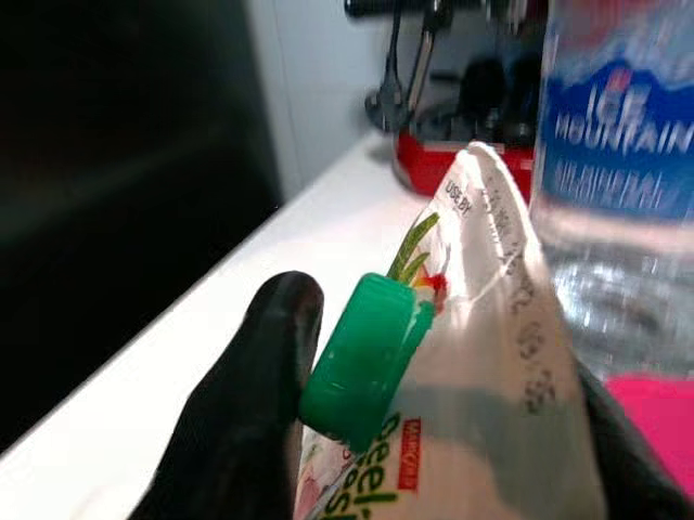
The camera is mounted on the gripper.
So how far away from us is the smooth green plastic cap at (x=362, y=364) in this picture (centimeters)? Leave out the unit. 7.8
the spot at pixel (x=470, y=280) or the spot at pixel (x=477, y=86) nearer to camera spot at pixel (x=470, y=280)
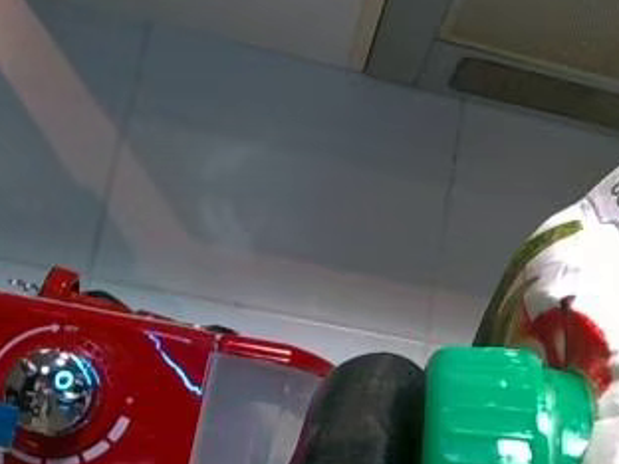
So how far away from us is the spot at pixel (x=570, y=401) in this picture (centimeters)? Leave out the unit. 6.5
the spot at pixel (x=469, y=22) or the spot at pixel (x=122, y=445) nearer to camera spot at pixel (x=122, y=445)
